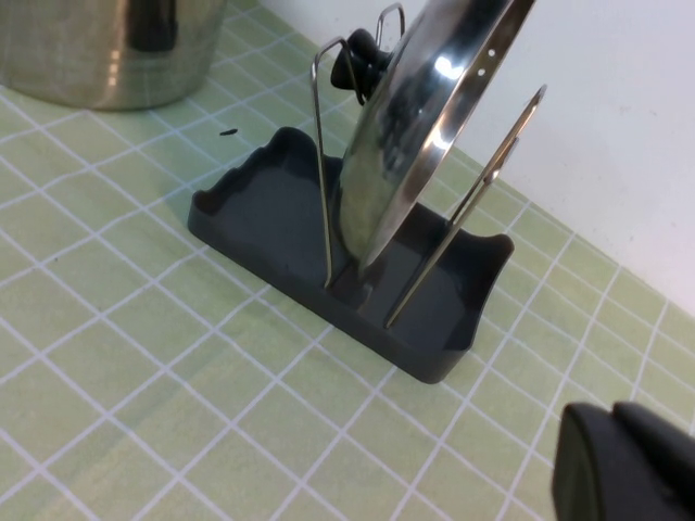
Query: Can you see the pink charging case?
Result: no
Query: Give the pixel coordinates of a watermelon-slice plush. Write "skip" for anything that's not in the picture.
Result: skip
Query: I need to know if the rack at x=272, y=233 is closer than 13 inches to the camera. Write "skip" for anything that's not in the picture.
Result: no
